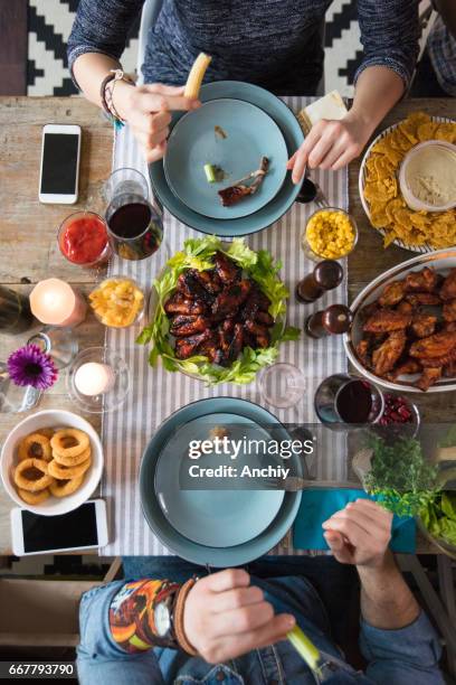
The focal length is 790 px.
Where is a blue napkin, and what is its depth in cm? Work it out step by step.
Position in the image: (329, 507)
Opposite edges: (297, 513), (415, 532)
Size in the image = √((415 - 297)² + (532 - 513)²) = 120 px
Actual size ≈ 20.1 cm
Depth = focal length · actual size / size in the image = 790 · 20.1 / 120 = 132.3 cm
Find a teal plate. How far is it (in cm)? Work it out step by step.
Position in the image: (162, 521)
Opposite edges: (198, 402), (225, 565)
Size in the image = √((225 - 198)² + (565 - 402)²) = 165 px
Actual size ≈ 27.4 cm
Depth = focal length · actual size / size in the image = 790 · 27.4 / 165 = 131.2 cm
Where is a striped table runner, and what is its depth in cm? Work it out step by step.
Position in the image: (183, 390)
Opposite edges: (110, 554), (304, 101)
Size in the image = √((304 - 110)² + (554 - 101)²) = 493 px
Actual size ≈ 84.4 cm
Depth = focal length · actual size / size in the image = 790 · 84.4 / 493 = 135.2 cm
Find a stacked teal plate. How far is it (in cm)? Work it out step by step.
Position in the image: (211, 509)
Opposite edges: (182, 409), (238, 563)
Size in the image = √((238 - 182)² + (563 - 409)²) = 164 px
Actual size ≈ 27.3 cm
Depth = focal length · actual size / size in the image = 790 · 27.3 / 164 = 131.5 cm
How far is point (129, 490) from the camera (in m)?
1.339
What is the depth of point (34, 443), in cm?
130.9
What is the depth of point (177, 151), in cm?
137.3
